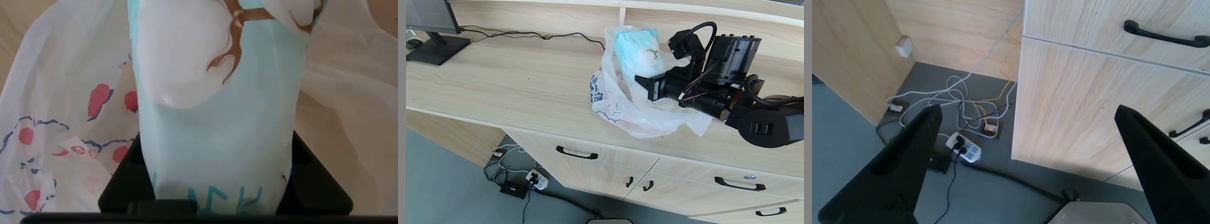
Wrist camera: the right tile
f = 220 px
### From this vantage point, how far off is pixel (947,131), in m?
That's 1.093 meters.

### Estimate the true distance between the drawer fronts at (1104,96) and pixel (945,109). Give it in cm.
That's roughly 83.3 centimeters.

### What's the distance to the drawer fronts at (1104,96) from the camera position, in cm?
Maybe 51.8 centimeters.

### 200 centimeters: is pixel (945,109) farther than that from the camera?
no

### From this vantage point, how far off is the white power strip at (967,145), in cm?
I'd say 105.0 centimeters.

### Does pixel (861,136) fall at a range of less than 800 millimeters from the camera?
no

